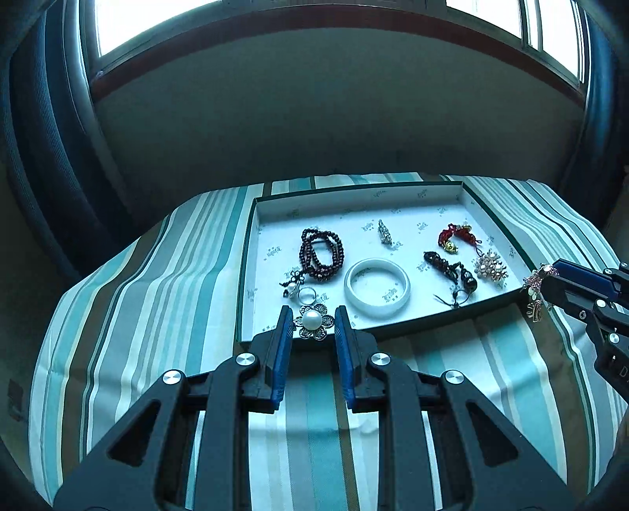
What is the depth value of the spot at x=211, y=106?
about 49.7 cm
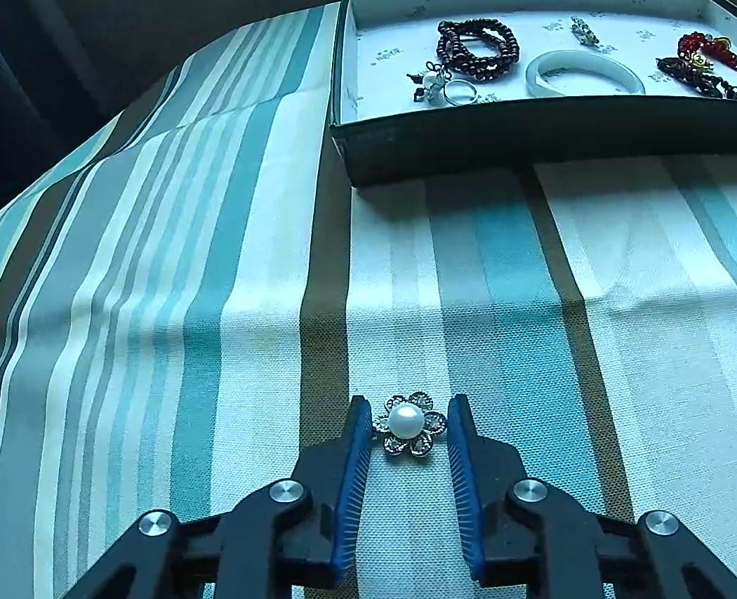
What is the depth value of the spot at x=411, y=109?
about 20.9 cm
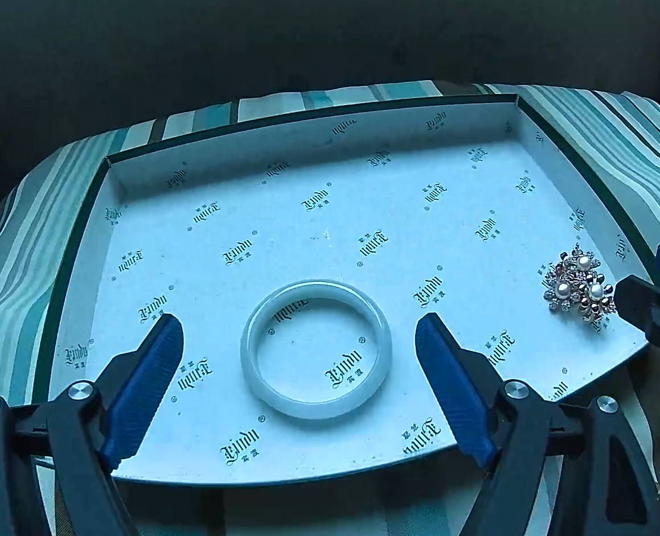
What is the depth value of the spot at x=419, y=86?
about 33.0 cm
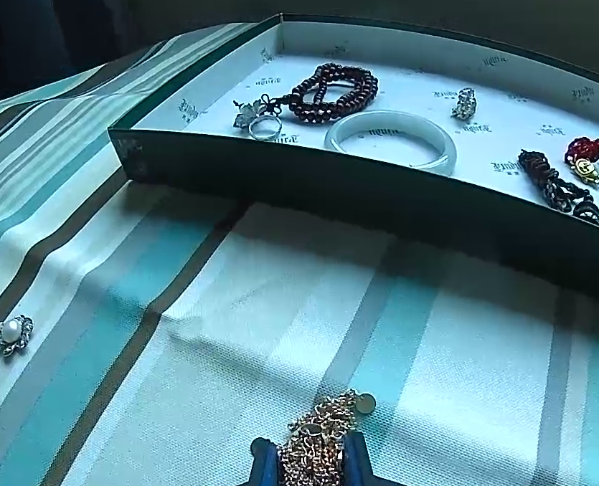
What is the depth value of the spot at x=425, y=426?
about 12.1 cm
